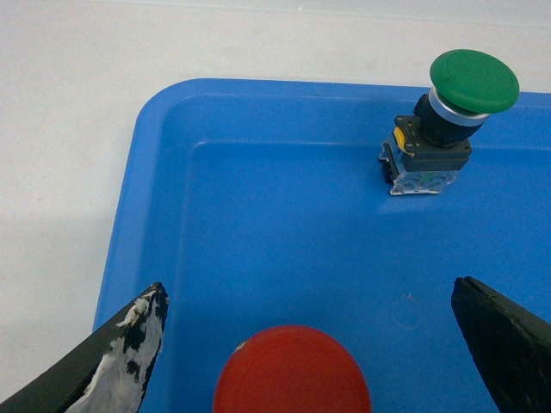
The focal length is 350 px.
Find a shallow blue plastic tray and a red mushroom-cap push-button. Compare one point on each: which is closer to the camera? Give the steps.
Shallow blue plastic tray: at (259, 215), depth ≈ 18.5 cm
Red mushroom-cap push-button: at (291, 371), depth ≈ 7.9 cm
Comparison: 7.9 < 18.5
Closer to the camera: red mushroom-cap push-button
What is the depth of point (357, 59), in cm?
27.0
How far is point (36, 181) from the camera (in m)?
0.186
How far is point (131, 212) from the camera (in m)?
0.146
